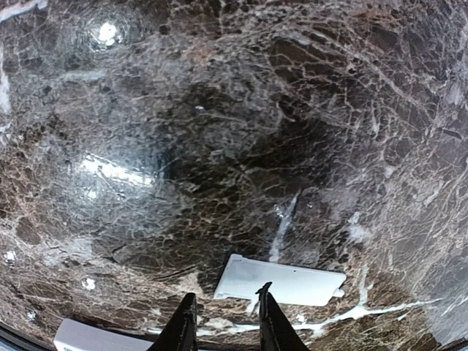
Question: To get the plate at (281, 281) onto the remote at (88, 338), is the required image direction down or up?
Answer: down

Question: Versus the plate at (281, 281), is the remote at (88, 338) further right or further left in the image?
Answer: left

